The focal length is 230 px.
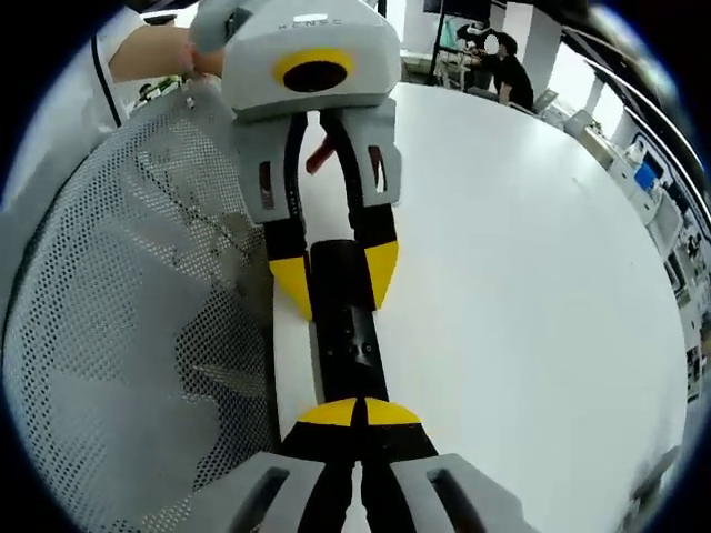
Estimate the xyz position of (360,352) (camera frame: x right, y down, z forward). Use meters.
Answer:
(0.002, 0.044, 0.146)

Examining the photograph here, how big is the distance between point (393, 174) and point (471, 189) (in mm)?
170

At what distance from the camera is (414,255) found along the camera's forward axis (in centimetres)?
19.1

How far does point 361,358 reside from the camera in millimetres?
144

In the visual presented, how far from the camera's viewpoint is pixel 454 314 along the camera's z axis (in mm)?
166

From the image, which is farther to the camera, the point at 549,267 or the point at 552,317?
the point at 549,267

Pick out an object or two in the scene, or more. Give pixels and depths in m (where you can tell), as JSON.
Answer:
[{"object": "mesh chair", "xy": [122, 334]}, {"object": "remote", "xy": [349, 345], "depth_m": 0.148}]

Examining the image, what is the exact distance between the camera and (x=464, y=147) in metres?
0.293

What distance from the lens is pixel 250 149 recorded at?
10.5 cm

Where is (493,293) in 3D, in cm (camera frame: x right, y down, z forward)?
(11.7, 0.8, 17.5)

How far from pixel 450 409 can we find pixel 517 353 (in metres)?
0.073

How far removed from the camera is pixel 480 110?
1.380 feet

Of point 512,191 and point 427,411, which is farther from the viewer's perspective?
point 512,191

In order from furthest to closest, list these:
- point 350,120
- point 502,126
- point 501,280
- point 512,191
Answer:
point 502,126, point 512,191, point 501,280, point 350,120

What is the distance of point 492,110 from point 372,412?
0.758 m

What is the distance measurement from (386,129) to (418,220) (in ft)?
0.364

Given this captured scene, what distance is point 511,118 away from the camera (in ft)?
1.442

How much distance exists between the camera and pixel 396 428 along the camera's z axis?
76 mm
